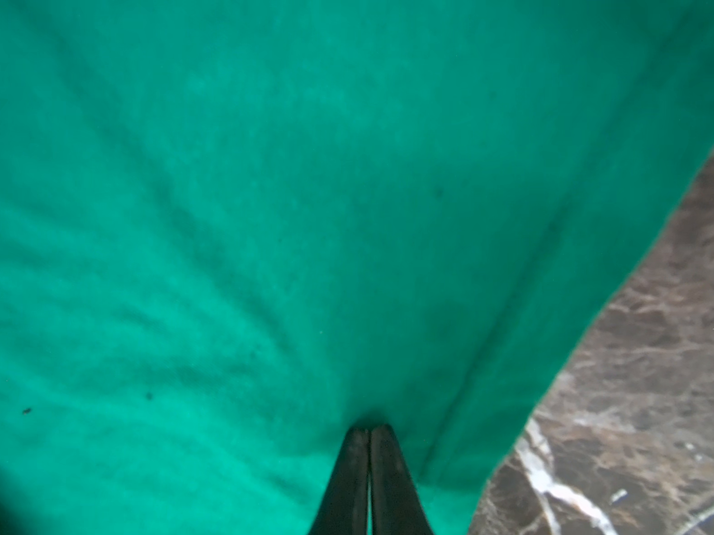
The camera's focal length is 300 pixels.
Could you work out the full three-part move from my fingertips to the green cloth at <286, 219>? Report lengths in millimeters. Return JSON. Positive means left and up and forward.
Answer: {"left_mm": 21, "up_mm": 64, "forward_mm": 11}
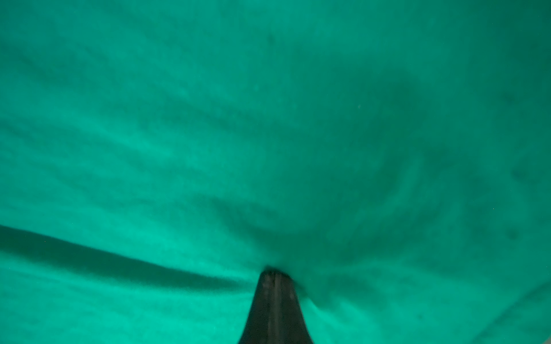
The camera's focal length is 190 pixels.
Could you work out the full three-part move from my fingertips to the green cloth at <326, 140>? Report lengths in millimeters. Return JSON. Count left and up and forward as positive.
Answer: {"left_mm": -19, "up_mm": 65, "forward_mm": 7}
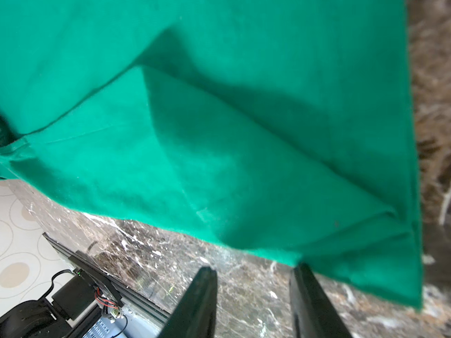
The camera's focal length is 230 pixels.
Could you work out the full three-part move from my fingertips to the green cloth at <190, 75>? Report lengths in millimeters. Return JSON. Use signs: + is left and up and forward.
Answer: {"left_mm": 22, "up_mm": 72, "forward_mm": 19}
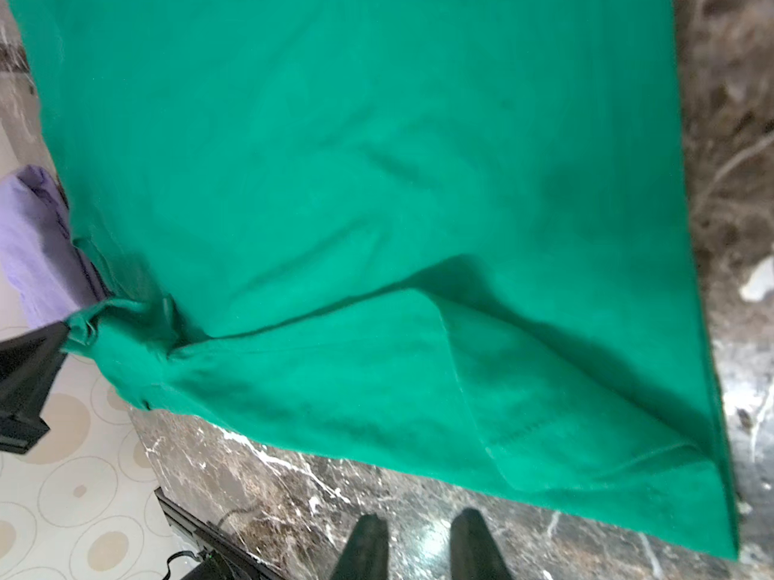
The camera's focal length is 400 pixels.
Could you work out the full three-part move from my fingertips to the green cloth at <366, 141>? Report lengths in millimeters. Return JSON. Use signs: + is left and up and forward.
Answer: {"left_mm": 23, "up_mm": 69, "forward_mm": 114}
